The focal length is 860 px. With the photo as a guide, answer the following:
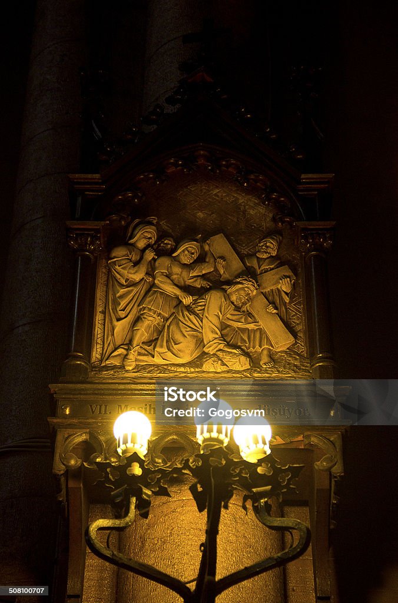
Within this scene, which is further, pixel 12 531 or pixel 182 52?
pixel 182 52

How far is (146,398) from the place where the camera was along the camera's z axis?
553cm

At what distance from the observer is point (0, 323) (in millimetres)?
8383

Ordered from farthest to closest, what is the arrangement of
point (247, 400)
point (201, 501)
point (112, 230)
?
point (112, 230) > point (247, 400) > point (201, 501)

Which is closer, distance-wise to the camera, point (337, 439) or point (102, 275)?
point (337, 439)

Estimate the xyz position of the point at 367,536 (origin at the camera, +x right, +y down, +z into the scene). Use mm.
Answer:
(1404, 1964, 7223)

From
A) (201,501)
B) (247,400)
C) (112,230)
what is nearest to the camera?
(201,501)

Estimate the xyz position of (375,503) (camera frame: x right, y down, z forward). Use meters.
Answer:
(1.51, 1.72, 7.38)

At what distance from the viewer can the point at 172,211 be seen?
681 cm

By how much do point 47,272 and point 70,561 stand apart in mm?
3461

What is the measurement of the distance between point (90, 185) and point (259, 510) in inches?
121

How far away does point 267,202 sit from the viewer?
22.1 feet

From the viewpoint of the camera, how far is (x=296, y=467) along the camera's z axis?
4707 millimetres

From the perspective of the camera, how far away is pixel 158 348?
6.08 metres

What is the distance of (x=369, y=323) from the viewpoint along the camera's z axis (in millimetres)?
8406

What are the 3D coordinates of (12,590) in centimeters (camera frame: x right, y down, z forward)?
(-140, 217, 647)

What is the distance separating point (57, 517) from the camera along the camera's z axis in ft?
22.0

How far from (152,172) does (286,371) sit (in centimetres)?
199

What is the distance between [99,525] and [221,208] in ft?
10.1

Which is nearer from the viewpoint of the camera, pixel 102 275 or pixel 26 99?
pixel 102 275

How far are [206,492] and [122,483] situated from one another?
45 cm

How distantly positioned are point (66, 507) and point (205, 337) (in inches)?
60.2

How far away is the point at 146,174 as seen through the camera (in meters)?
6.78
